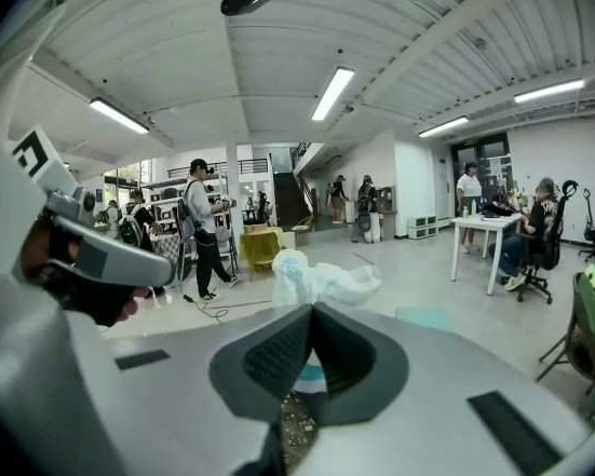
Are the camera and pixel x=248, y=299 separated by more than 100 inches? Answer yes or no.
no
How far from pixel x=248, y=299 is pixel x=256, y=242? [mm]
distance from pixel x=256, y=242 to pixel x=248, y=299 is roughly 837 millimetres
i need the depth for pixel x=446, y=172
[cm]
In camera coordinates, pixel x=446, y=172 has a depth of 362.2 centimetres.
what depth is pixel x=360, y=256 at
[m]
The camera is separated from pixel x=360, y=256 by 2.952 metres.
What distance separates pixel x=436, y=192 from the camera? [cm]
In this image, the depth of pixel x=436, y=192 is roughly 363.9 centimetres.
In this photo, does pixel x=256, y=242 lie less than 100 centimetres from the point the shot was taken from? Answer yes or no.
no
